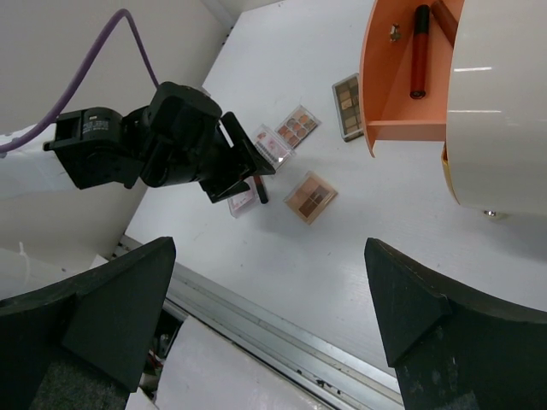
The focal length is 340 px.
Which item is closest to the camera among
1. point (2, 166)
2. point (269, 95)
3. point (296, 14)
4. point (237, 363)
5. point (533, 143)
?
point (533, 143)

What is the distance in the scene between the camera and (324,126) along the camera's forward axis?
0.589 m

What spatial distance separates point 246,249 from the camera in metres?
0.573

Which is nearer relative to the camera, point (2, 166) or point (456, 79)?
point (456, 79)

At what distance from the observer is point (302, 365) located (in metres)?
0.442

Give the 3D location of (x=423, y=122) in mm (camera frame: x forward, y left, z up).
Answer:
(246, -105, 59)

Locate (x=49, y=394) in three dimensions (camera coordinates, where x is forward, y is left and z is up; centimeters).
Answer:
(7.4, 5.2, -4.3)

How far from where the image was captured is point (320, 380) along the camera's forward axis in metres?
0.425

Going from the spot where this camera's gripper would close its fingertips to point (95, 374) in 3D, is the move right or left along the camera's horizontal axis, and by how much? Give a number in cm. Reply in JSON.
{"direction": "left", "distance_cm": 4.4}

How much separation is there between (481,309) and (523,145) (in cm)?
19.0

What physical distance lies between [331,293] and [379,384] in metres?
0.122

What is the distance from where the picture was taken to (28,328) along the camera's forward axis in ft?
0.215

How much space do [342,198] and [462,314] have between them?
0.443 m

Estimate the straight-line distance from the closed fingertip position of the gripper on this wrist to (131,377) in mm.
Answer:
70

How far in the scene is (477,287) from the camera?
1.193 feet

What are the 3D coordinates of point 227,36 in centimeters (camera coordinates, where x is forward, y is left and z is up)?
(101.9, 16.3, 50.8)

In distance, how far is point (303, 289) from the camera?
0.481 metres

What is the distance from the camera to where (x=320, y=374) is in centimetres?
42.3

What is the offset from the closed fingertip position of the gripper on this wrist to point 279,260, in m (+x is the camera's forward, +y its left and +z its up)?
(0.378, -0.003, -0.071)

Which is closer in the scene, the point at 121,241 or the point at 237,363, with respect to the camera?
the point at 237,363

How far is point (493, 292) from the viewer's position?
0.354 metres

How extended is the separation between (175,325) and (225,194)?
0.257 meters

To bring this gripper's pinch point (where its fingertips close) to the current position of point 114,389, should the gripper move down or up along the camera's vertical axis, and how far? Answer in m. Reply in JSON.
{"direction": "down", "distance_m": 0.037}

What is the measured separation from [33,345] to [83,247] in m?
0.857

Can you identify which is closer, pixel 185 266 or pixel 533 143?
pixel 533 143

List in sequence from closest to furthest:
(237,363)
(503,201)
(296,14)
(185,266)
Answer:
1. (503,201)
2. (237,363)
3. (185,266)
4. (296,14)

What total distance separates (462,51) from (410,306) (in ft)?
0.624
